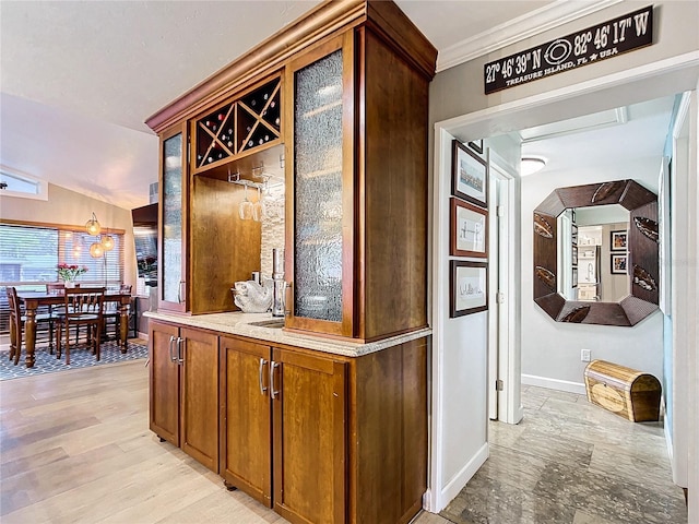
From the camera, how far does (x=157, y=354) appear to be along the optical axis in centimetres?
286

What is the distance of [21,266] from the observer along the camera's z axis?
22.2ft

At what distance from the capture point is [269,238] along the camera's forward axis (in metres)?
3.11

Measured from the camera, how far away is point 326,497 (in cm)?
169

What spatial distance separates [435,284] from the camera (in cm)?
207

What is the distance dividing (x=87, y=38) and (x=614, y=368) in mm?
4783

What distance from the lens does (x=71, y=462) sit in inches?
101

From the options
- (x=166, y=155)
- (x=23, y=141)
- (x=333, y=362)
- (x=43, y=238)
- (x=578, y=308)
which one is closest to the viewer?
(x=333, y=362)

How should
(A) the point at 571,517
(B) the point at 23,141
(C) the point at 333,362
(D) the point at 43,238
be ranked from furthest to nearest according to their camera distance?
(D) the point at 43,238, (B) the point at 23,141, (A) the point at 571,517, (C) the point at 333,362

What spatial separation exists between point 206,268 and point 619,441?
11.1 ft

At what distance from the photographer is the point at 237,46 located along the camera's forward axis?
2.04 meters

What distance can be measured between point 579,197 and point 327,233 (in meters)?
3.42

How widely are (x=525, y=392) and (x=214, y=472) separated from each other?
3282 mm

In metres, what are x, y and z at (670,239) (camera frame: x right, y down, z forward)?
(2.37, -0.17, 2.80)

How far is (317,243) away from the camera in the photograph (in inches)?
73.4

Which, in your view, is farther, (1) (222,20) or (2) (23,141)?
(2) (23,141)

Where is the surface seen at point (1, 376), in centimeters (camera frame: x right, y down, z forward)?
(-425, 139, 463)

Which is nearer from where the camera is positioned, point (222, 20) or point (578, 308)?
point (222, 20)

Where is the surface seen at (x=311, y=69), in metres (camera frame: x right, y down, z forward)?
(-0.19, -0.96, 1.88)

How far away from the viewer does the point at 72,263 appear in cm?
737

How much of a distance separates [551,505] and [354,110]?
2.35 meters

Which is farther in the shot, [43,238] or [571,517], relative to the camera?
[43,238]

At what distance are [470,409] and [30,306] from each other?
18.9ft
